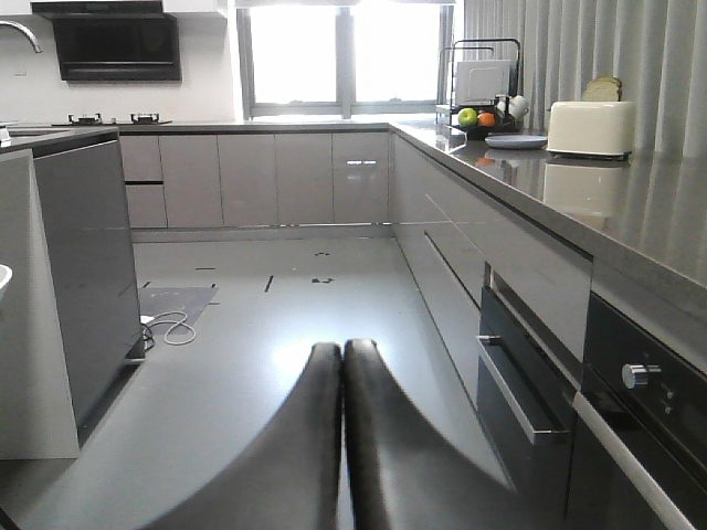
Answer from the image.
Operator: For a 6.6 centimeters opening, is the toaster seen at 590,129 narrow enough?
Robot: no
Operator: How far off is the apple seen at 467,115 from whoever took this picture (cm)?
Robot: 222.1 centimeters
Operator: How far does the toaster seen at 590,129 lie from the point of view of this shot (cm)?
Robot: 151.9 centimeters
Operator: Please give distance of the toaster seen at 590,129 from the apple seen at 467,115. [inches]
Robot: 29.6 inches
